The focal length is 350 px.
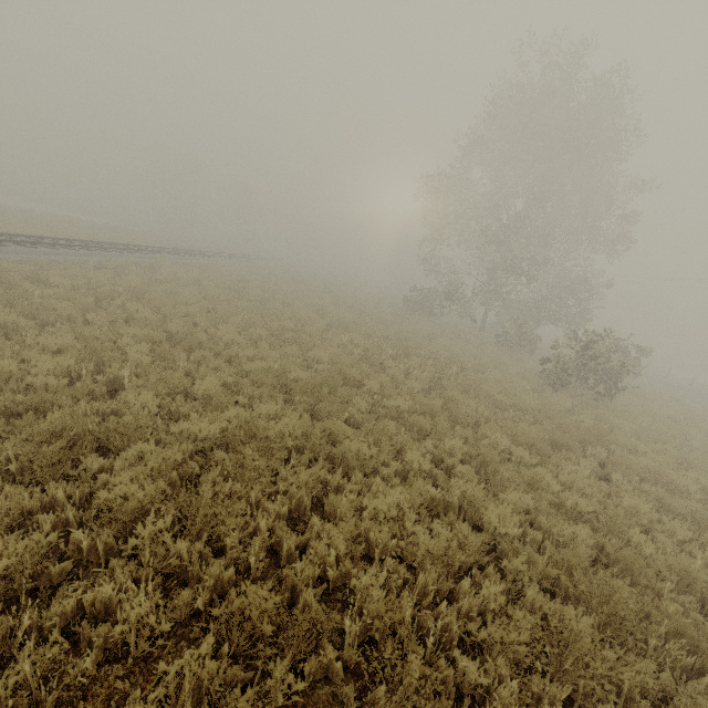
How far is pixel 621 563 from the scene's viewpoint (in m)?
4.93

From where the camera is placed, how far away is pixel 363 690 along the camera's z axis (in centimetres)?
314

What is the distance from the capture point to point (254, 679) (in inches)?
119

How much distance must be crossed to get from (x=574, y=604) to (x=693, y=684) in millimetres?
1120

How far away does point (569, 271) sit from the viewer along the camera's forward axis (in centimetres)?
2758

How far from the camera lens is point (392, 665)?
10.5 feet

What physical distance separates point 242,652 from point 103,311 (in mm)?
10827

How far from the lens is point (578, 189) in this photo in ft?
83.3

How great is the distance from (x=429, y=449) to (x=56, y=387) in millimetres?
6911

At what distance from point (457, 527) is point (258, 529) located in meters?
2.73

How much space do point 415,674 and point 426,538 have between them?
184 centimetres

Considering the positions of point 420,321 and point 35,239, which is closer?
point 35,239

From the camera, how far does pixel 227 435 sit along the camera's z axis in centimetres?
584

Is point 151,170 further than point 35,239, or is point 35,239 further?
point 151,170

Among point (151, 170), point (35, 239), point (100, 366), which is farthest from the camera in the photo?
point (151, 170)

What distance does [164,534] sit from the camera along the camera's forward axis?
12.2 ft

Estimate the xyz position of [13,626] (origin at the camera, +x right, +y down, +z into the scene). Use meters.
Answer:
(-2.76, 2.21, 2.87)

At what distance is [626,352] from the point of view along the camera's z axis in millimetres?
20438

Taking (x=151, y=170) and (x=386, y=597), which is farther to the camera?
(x=151, y=170)

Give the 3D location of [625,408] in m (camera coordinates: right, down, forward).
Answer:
(10.96, 2.21, 14.28)

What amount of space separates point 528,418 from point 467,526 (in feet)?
22.3

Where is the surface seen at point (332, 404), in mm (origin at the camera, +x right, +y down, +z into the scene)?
(-484, 1129, 7938)

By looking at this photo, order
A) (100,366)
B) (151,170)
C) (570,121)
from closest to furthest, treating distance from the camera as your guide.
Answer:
(100,366), (570,121), (151,170)
